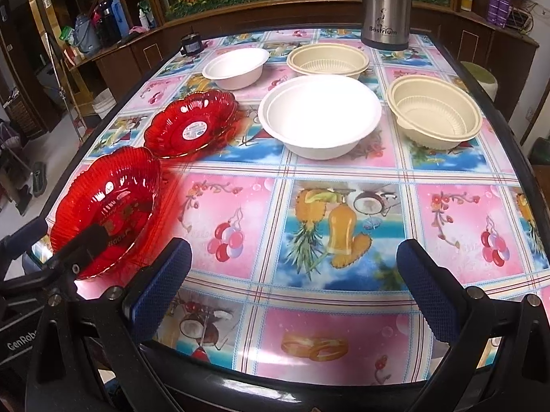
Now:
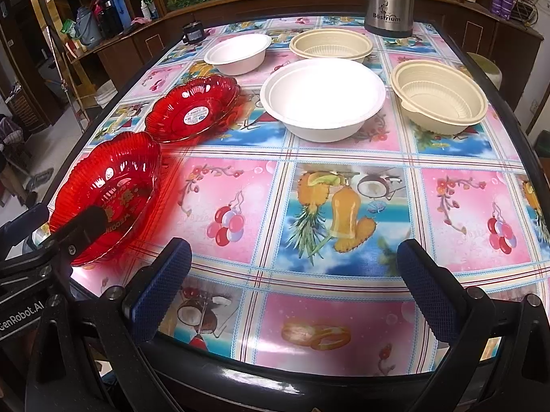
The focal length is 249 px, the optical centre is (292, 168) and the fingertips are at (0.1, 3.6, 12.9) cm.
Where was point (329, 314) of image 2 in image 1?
[327, 327]
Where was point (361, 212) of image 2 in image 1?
[357, 229]
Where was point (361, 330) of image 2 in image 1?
[358, 342]
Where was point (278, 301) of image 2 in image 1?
[278, 315]
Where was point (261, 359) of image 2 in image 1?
[261, 370]
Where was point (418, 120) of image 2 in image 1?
[414, 136]
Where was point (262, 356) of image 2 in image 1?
[263, 367]
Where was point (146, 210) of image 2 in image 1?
[147, 226]
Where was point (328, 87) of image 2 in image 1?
[325, 104]
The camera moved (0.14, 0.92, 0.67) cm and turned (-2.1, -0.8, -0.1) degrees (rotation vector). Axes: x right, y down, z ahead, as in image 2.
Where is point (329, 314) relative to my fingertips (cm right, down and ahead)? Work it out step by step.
Match in image 1: (327, 327)
Lens distortion: too large to triangulate
Depth ≈ 17.3 cm
Right of the camera ≈ 3.0 cm
Down from the camera ≈ 11.7 cm
From the fingertips = (right, down, depth) − fingertips = (3.0, 11.7, 17.3) − (0.1, 3.6, 12.9) = (2.9, 8.1, 4.4) cm
Between the fingers? no
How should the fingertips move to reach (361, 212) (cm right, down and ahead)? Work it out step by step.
Match in image 1: (357, 229)
Lens distortion: small
Without the rotation = (357, 229) rotated by (2.1, 0.8, 0.1) degrees = (360, 220)
Shift in y = 220 − 212 = 8 px, too small to triangulate
Depth ≈ 23.3 cm
Right of the camera ≈ 6.7 cm
Down from the camera ≈ 4.3 cm
From the fingertips = (right, down, depth) − fingertips = (6.7, 4.3, 23.3) − (0.1, 3.6, 12.9) = (6.6, 0.7, 10.4) cm
Between the fingers? no
